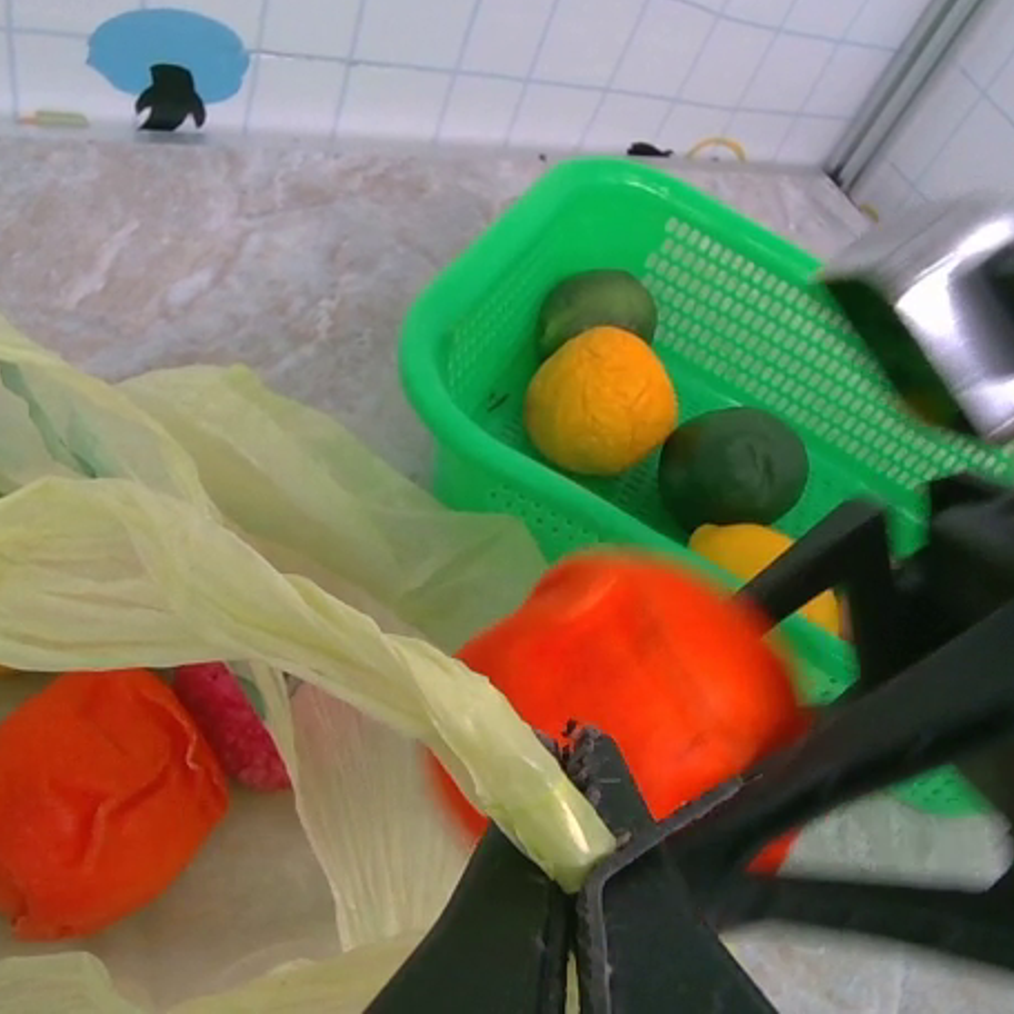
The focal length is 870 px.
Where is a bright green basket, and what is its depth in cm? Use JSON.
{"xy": [748, 334], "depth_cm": 51.8}
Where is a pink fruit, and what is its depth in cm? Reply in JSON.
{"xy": [210, 690], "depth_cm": 27.8}
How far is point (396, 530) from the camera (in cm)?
33.6
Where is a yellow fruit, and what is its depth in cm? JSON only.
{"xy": [599, 403], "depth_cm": 41.3}
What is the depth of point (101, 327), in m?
0.414
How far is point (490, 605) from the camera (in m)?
0.335
